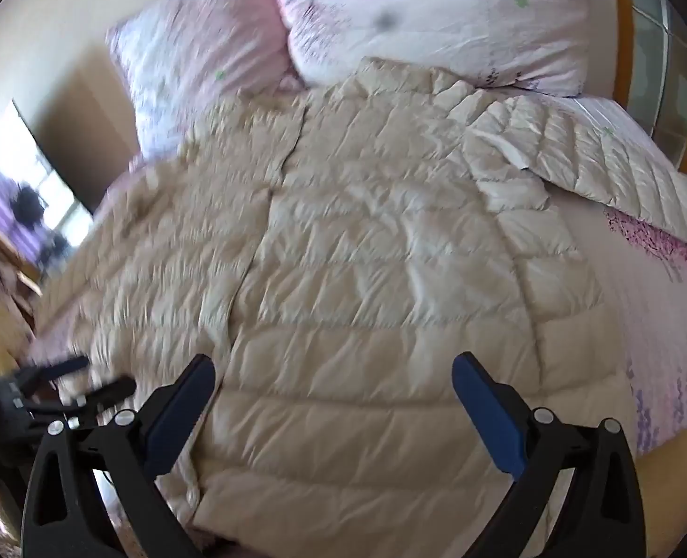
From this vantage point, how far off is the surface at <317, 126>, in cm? 35.5 cm
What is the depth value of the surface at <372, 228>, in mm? 229 mm
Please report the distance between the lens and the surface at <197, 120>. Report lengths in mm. 427 mm
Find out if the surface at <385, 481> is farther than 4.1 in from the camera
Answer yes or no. yes
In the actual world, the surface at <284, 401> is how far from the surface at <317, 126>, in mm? 342 mm
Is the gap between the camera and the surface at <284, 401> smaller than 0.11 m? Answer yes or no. no
